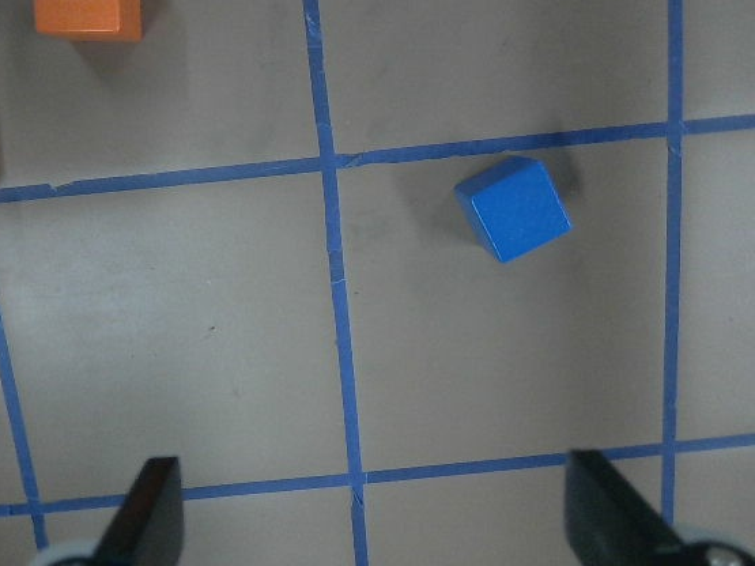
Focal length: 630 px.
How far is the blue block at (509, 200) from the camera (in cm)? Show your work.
Real size ~ 5.9 cm
Edges: (493, 167), (533, 248)
Size in pixels = sqrt((533 - 493)**2 + (248 - 167)**2) = 90 px
Distance = focal length * real size / size in pixels = 630 * 5.9 / 90 = 41.3 cm
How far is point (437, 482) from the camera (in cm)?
48.1
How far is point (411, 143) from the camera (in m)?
0.430
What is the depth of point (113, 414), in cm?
46.7
